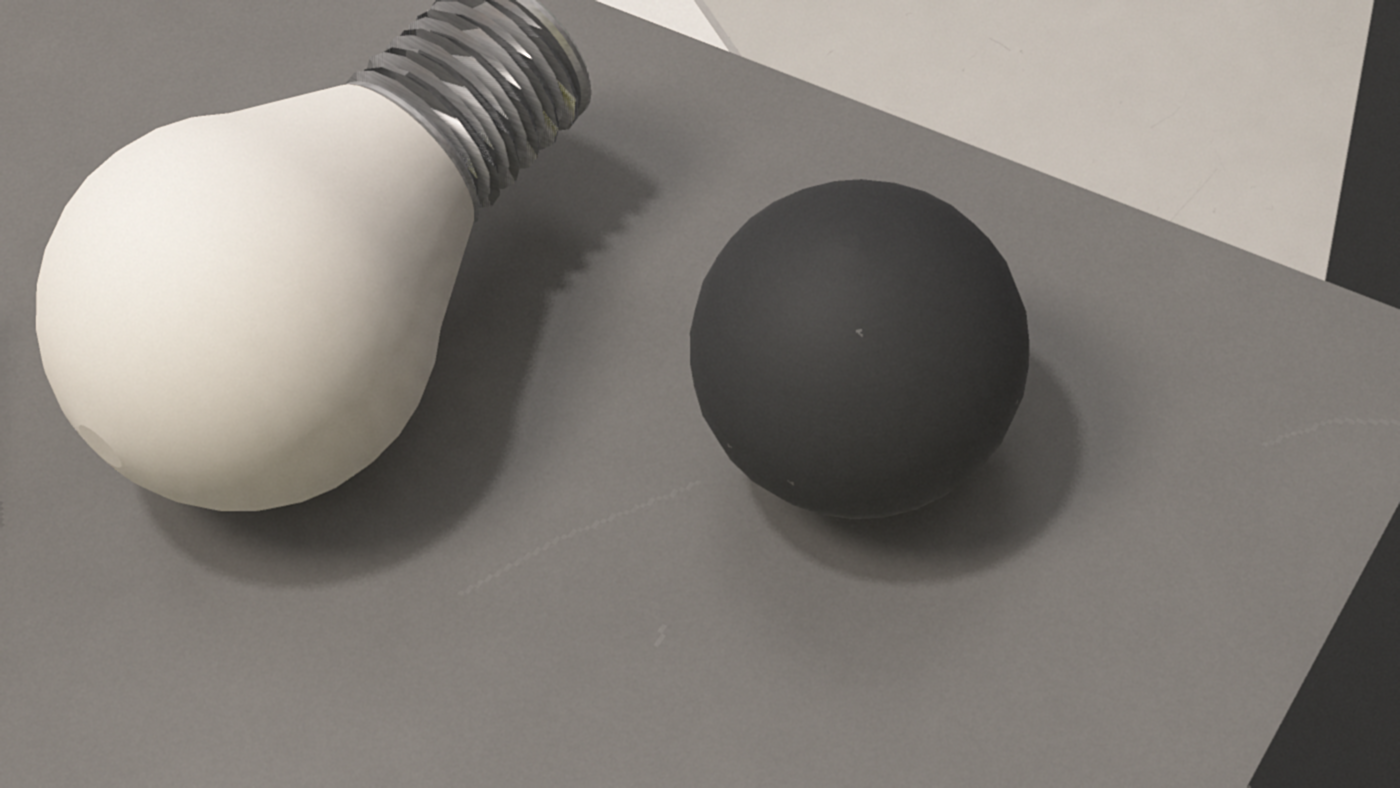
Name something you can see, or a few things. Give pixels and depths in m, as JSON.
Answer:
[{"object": "bulb", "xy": [294, 260], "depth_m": 0.294}]

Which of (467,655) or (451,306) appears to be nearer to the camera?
(467,655)

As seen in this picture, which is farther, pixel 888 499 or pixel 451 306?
pixel 451 306

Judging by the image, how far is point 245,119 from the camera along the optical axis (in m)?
0.309

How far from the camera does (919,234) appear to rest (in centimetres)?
29.4

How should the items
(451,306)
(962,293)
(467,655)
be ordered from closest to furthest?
1. (962,293)
2. (467,655)
3. (451,306)

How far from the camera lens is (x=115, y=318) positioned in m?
0.294

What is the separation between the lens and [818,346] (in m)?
0.289

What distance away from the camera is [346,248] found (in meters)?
0.299

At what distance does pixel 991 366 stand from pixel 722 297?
0.034 m

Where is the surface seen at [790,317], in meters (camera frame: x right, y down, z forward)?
(0.011, -0.009, 0.290)

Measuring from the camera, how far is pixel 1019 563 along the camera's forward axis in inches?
12.34

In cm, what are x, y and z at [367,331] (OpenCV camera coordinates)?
(-4.1, -0.8, 30.0)

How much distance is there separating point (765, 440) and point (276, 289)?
0.061 metres

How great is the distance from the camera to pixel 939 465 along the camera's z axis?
0.296m

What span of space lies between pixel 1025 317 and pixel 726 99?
7.9 cm

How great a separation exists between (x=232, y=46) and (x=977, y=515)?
0.475ft

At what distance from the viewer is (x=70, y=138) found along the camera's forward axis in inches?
14.73
